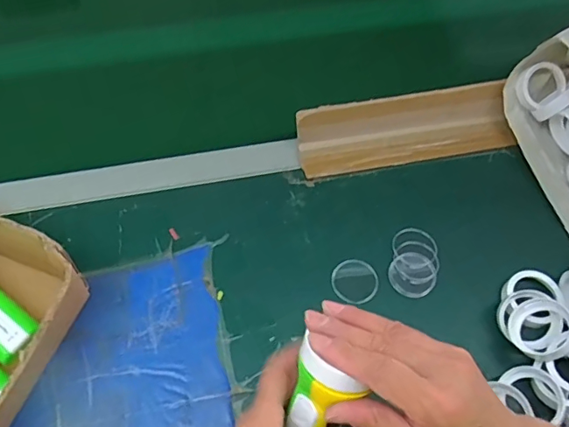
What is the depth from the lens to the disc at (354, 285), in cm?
49.8
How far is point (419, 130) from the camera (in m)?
0.559
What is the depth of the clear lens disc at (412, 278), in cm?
49.8
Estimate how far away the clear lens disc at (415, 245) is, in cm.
51.3
